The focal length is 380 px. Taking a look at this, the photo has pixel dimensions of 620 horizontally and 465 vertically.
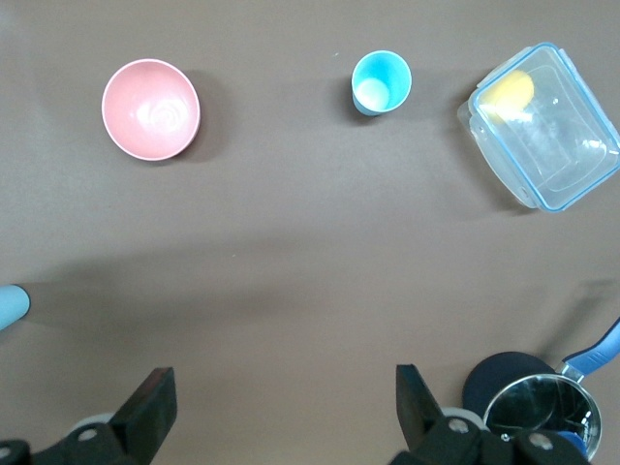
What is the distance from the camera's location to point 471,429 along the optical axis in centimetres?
10.2

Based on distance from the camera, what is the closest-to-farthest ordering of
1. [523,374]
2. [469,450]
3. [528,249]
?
1. [469,450]
2. [523,374]
3. [528,249]

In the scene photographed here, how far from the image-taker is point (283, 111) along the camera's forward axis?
55.6 cm

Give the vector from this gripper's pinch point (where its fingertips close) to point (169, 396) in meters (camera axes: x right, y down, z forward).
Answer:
(-0.045, 0.003, -0.020)

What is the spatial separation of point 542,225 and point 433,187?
182 mm

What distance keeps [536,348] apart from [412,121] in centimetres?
41.6

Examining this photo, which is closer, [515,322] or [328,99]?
[328,99]

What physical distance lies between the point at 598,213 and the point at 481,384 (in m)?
0.32

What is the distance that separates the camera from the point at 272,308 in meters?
0.60

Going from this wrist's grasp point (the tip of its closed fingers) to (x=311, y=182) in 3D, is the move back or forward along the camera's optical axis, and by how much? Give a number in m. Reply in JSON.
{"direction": "forward", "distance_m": 0.406}

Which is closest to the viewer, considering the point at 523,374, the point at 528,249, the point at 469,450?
the point at 469,450

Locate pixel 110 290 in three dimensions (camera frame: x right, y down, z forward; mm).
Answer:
(-321, 90, 594)

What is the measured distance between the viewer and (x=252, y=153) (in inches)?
22.21

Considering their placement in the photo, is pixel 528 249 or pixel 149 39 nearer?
pixel 149 39

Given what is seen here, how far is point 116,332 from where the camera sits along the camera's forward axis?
0.60 metres

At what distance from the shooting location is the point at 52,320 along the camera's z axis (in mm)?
600

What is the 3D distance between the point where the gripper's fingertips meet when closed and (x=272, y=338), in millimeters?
455

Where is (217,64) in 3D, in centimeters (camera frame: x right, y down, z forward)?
(-13.9, -24.9, 54.7)

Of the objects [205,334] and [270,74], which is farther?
[205,334]

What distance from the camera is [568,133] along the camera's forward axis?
0.50 m

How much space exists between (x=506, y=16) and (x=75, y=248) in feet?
2.42

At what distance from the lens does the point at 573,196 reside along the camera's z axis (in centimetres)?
50.1

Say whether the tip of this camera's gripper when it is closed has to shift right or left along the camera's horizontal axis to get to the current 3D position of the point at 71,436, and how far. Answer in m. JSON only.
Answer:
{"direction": "left", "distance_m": 0.056}

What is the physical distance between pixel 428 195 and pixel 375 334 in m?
0.23

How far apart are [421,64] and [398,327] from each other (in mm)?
403

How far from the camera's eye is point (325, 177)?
568 millimetres

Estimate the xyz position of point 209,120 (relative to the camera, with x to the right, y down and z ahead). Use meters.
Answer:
(-0.153, -0.169, 0.558)
